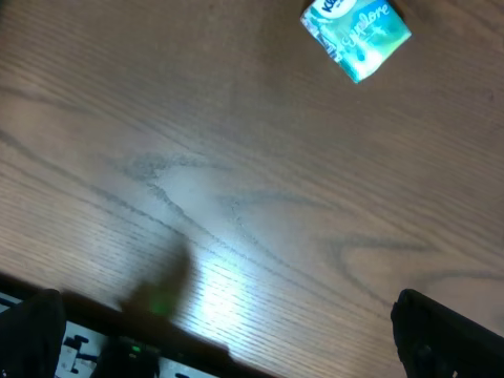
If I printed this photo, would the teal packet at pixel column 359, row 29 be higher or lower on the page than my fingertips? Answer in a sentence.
The teal packet at pixel column 359, row 29 is higher in the photo.

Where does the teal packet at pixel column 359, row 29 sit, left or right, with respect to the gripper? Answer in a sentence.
For the teal packet at pixel column 359, row 29, it's right.

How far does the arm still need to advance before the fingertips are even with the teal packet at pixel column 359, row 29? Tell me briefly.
Still 227 mm.

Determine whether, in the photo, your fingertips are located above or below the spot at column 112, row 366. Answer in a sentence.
The fingertips appear above the spot at column 112, row 366 in the photo.

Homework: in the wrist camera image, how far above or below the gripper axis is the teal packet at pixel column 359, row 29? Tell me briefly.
68 mm up relative to the gripper axis.

